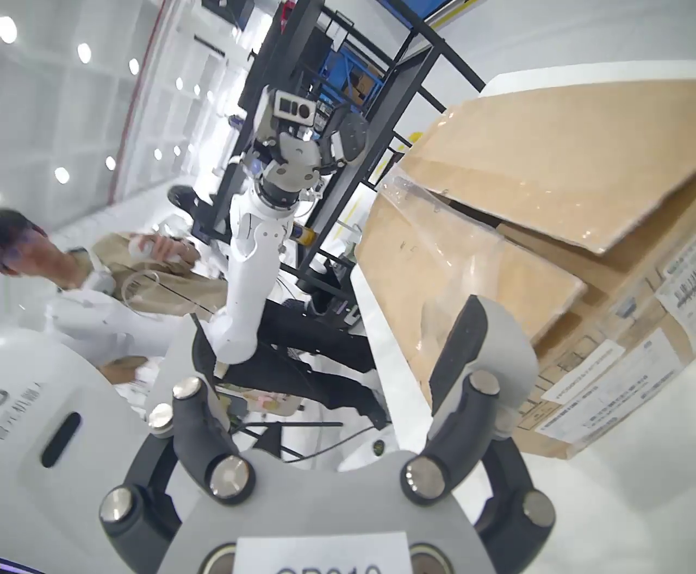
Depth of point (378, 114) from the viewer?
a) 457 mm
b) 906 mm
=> b
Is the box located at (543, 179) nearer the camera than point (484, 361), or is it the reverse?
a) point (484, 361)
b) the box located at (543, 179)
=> a
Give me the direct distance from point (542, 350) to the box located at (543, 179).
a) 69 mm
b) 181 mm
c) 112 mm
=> c
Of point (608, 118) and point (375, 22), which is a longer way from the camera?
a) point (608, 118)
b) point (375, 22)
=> b
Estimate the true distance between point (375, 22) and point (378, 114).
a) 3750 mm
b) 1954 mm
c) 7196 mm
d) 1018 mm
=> a
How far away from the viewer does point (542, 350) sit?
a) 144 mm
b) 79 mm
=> a
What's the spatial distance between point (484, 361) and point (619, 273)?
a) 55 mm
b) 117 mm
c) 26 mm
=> b
